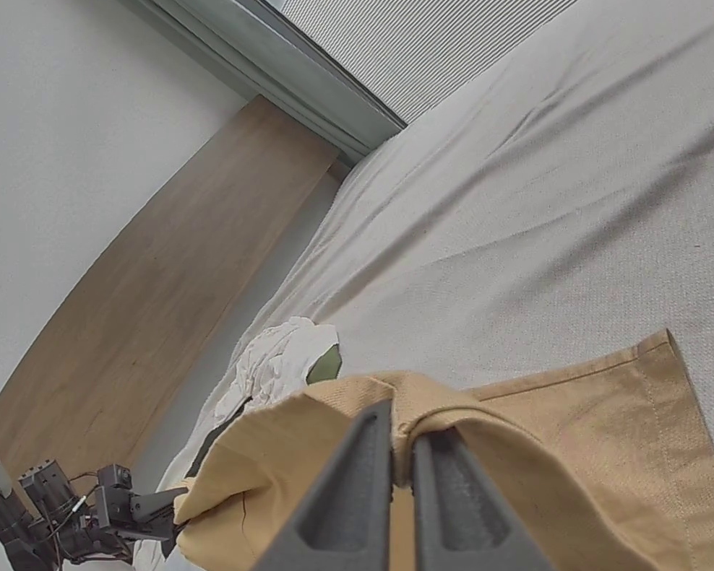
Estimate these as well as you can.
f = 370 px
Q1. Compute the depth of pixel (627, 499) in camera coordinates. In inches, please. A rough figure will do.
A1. 6 inches.

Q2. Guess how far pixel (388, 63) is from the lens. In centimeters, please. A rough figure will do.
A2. 108 centimeters.

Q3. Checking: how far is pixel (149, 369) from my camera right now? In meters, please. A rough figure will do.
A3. 0.97 meters.

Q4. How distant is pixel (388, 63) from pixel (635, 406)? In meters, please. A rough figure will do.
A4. 1.21 meters.

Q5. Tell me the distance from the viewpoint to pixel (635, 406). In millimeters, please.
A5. 170 millimeters.

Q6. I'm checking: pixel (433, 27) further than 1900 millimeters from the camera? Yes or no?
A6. No.

